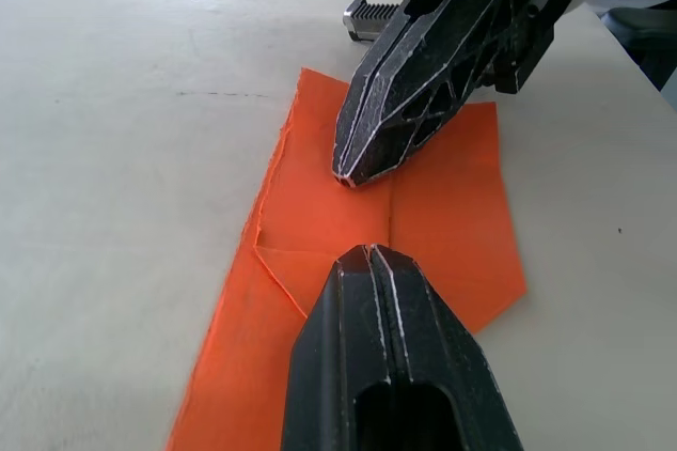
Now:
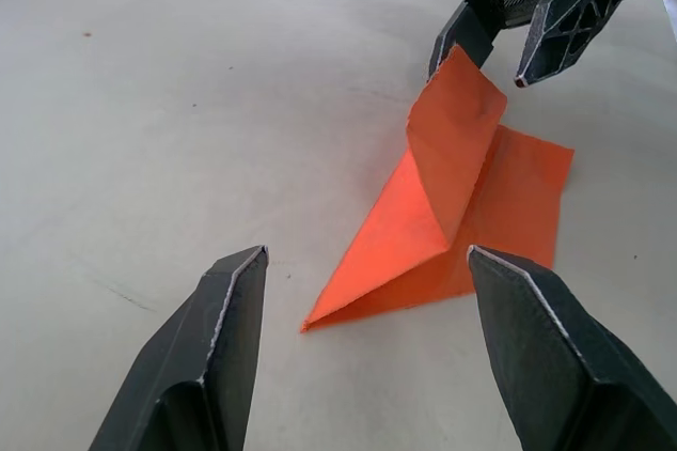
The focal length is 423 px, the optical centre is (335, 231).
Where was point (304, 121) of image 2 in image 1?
[112, 159]
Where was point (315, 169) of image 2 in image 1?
[133, 233]
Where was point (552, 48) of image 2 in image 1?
moved
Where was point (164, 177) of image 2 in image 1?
out of view
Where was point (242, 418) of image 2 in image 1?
on the gripper
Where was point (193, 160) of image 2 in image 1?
out of view
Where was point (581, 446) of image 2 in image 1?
on the gripper
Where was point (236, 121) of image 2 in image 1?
out of view
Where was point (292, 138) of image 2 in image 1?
[92, 192]
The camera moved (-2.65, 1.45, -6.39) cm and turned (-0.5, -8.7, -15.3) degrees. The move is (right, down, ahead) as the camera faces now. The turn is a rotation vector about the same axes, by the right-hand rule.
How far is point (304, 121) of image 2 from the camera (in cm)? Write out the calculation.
Match in image 1: (112, 159)
Lens distortion: small
With the camera's turn undone = (112, 159) rotated by (0.5, 8.7, 15.3) degrees = (213, 115)
Shift in x = 213 - 304 = -91 px
Pixels from centre = 213 - 335 = -122 px
Depth = (focal length * move right - pixels from centre * move ahead) / shift = (423 * (-2.65) - (-122) * (-6.39)) / (-91) = (-1120.95 - 779.58) / (-91) = -1900.53 / (-91) = 20.9 cm
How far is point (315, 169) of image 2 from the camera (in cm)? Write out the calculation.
Match in image 1: (133, 233)
Lens distortion: small
With the camera's turn undone = (133, 233) rotated by (0.5, 8.7, 15.3) degrees = (213, 187)
Shift in x = 213 - 315 = -102 px
Pixels from centre = 213 - 335 = -122 px
Depth = (focal length * move right - pixels from centre * move ahead) / shift = (423 * (-2.65) - (-122) * (-6.39)) / (-102) = (-1120.95 - 779.58) / (-102) = -1900.53 / (-102) = 18.6 cm
